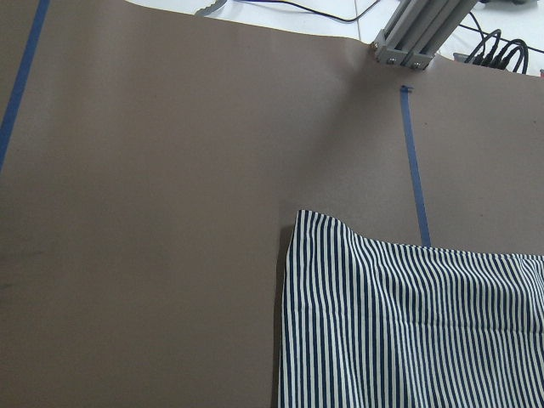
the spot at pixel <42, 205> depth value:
33.0 centimeters.
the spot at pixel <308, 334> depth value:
33.7 centimeters.
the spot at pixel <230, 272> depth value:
34.4 centimeters.
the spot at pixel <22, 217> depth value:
32.3 centimeters.
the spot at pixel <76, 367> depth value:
29.2 centimeters.
